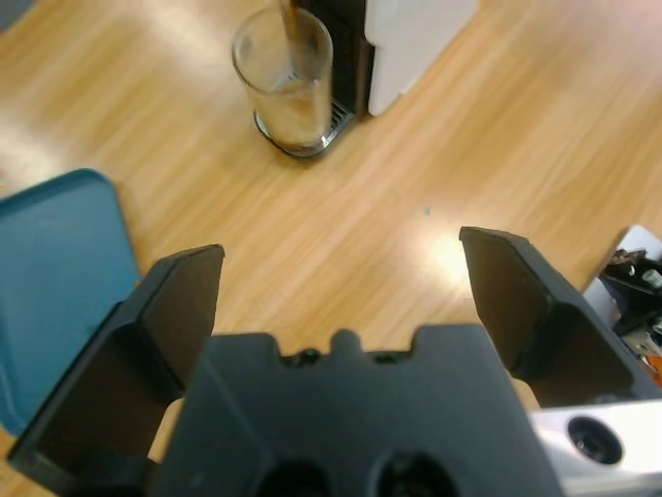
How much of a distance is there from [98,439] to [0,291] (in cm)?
38.0

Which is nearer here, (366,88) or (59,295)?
(366,88)

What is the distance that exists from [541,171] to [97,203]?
0.464 metres

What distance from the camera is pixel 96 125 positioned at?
32.7 cm

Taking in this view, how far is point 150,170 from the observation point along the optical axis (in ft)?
1.055

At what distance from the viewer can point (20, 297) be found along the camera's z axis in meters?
0.303

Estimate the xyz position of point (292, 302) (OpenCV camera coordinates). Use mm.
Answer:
(-46, 34, 305)

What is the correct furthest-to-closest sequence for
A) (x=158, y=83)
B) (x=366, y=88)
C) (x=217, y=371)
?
(x=158, y=83), (x=366, y=88), (x=217, y=371)

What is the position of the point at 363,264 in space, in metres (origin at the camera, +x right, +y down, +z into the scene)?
(0.026, -0.004, 0.310)

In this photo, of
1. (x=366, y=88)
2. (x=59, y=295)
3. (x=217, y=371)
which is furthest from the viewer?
(x=59, y=295)

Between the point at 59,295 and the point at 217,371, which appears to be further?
the point at 59,295

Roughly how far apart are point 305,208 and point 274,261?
0.207 ft

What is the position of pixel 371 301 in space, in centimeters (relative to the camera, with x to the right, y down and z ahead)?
(3.4, 3.3, 30.5)

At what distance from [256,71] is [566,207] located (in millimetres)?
329

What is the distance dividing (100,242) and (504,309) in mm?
365

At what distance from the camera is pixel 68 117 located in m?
0.328

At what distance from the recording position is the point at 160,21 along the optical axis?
0.344m

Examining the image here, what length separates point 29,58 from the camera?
0.337m

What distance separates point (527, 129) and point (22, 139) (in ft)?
1.805

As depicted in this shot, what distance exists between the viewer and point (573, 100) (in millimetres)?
334

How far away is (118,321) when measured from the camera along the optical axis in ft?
0.241

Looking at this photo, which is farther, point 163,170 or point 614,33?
point 614,33

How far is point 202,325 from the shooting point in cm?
10.3
